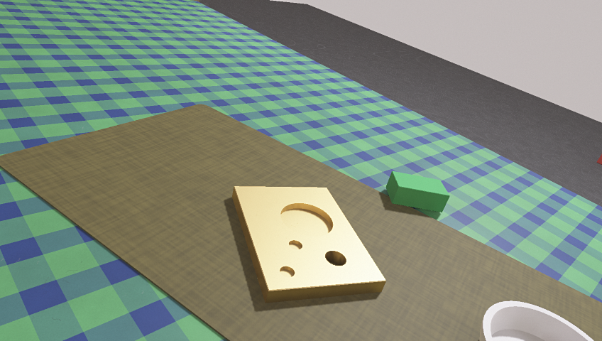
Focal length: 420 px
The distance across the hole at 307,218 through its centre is 1.7 inches.
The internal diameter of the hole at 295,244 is 0.4 inches.
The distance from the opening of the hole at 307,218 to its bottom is 0.2 inches.
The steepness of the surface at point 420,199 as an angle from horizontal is 90°.
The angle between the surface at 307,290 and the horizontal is 88°.
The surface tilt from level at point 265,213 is 0°.
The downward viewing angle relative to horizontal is 29°.
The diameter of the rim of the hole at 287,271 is 0.4 inches.
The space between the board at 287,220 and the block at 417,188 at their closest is 2.8 inches.
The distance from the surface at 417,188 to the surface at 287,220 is 5.6 inches.
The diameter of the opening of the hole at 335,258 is 0.6 inches.
